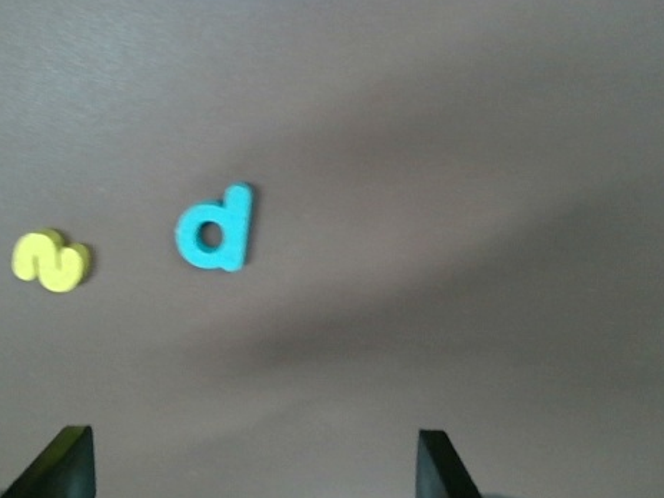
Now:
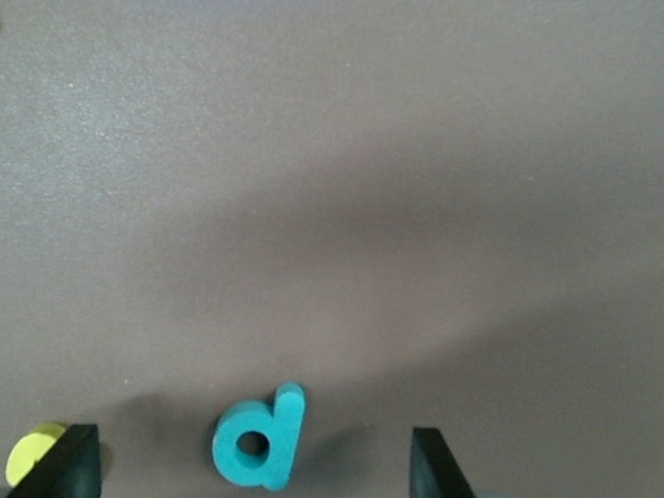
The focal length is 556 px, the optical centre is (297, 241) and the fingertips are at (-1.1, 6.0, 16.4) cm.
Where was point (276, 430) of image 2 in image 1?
[228, 218]
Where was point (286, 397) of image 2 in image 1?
[234, 190]
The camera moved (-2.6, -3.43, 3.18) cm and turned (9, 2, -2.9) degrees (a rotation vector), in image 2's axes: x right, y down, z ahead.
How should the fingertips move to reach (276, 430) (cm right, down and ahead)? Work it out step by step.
In image 1: (228, 218)
Lens distortion: small
Without the rotation = (228, 218) rotated by (-9, -2, 2.9) degrees = (207, 302)
Disparity in y = 302 − 430 = -128 px
Pixels from centre = 302 − 241 = 61 px
Depth = (focal length × move down − pixels from centre × move ahead) / disparity = (556 × (-3.43) − 61 × 3.18) / (-128) = (-1907.08 − 193.98) / (-128) = -2101.06 / (-128) = 16.4 cm
Right of the camera = (x − centre x) × depth / focal length = (276 − 297) × 16.4 / 556 = -0.6 cm
Down from the camera = (y − centre y) × depth / focal length = (430 − 241) × 16.4 / 556 = 5.6 cm
Offset = (right, down, depth) − fingertips = (-0.6, 5.6, 16.4) − (-1.1, 6.0, 16.4) = (0.5, -0.4, 0.0) cm
Would closing now pinch that exact spot? yes
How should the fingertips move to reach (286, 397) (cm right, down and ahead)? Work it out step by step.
In image 1: (234, 190)
Lens distortion: small
Without the rotation = (234, 190) rotated by (-9, -2, 2.9) degrees = (215, 274)
Disparity in y = 274 − 397 = -123 px
Pixels from centre = 274 − 241 = 33 px
Depth = (focal length × move down − pixels from centre × move ahead) / disparity = (556 × (-3.43) − 33 × 3.18) / (-123) = (-1907.08 − 104.94) / (-123) = -2012.02 / (-123) = 16.4 cm
Right of the camera = (x − centre x) × depth / focal length = (286 − 297) × 16.4 / 556 = -0.3 cm
Down from the camera = (y − centre y) × depth / focal length = (397 − 241) × 16.4 / 556 = 4.6 cm
Offset = (right, down, depth) − fingertips = (-0.3, 4.6, 16.4) − (-1.1, 6.0, 16.4) = (0.8, -1.4, 0.0) cm
Would closing now pinch that exact spot? maybe
